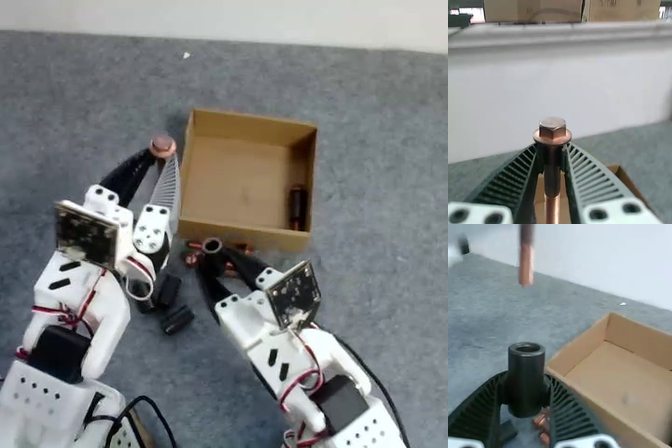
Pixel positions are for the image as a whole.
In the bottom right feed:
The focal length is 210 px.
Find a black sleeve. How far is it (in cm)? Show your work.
Pixel: (526, 371)
Edges: (525, 342), (525, 417)
Size in the image = 417 - 342 = 75 px
Actual size: about 4.2 cm
Distance from the camera = focal length * actual size / size in the image = 210 * 4.2 / 75 = 11.8 cm
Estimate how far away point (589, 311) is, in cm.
41.3
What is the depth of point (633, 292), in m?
0.444
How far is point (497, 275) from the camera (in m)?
0.568
